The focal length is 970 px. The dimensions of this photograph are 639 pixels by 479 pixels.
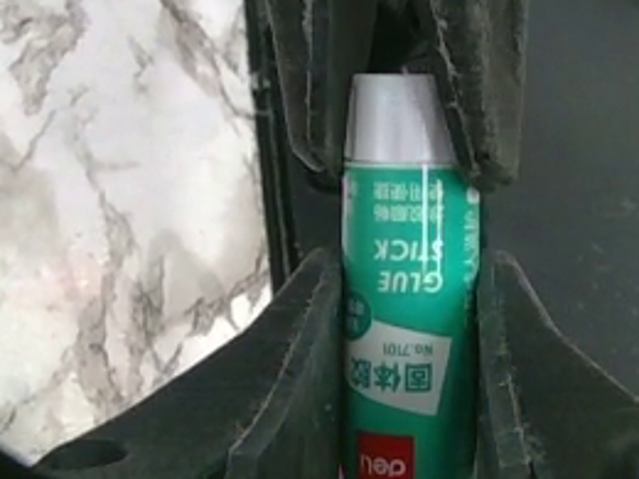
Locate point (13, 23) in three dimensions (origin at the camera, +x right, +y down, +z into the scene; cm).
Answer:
(-15.2, -10.9, 50.0)

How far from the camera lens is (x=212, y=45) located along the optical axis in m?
0.547

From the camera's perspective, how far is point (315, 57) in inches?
4.82

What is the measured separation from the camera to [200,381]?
0.096m

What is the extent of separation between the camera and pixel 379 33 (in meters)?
0.138

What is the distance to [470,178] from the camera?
5.06 inches

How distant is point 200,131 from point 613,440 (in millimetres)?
458

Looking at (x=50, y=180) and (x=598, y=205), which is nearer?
(x=50, y=180)

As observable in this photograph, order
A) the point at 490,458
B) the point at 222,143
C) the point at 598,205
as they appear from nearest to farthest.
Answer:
the point at 490,458 → the point at 222,143 → the point at 598,205

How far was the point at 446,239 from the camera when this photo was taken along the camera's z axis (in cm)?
12.9

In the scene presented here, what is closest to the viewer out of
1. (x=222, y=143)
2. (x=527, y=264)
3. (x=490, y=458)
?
(x=490, y=458)

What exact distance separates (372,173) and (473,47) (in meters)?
0.023

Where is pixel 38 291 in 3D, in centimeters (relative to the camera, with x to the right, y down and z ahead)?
(-12.2, 2.2, 44.7)

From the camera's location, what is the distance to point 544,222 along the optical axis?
0.592m

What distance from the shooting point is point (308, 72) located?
12.3cm

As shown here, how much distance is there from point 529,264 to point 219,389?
1.626 ft

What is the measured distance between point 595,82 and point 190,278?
0.351m

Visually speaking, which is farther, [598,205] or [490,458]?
[598,205]

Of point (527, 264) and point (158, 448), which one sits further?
point (527, 264)

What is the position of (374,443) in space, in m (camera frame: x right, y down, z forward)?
(0.006, 0.020, 0.097)

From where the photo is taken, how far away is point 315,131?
5.02 inches

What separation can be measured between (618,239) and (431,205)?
51.8 cm

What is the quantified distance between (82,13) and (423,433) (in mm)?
478
